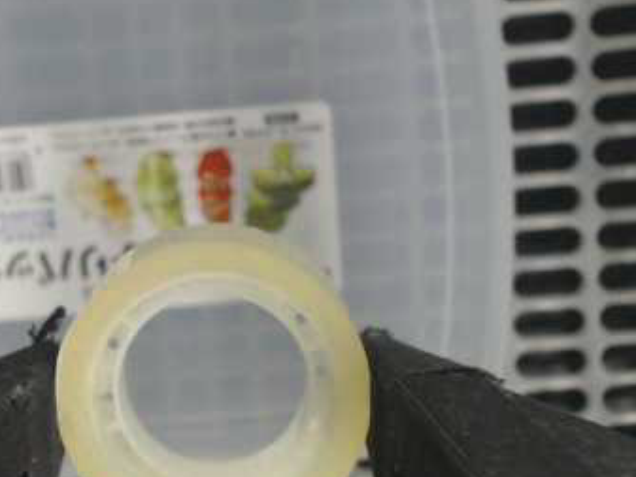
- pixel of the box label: x=127, y=208
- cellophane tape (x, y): x=216, y=389
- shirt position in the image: no shirt visible
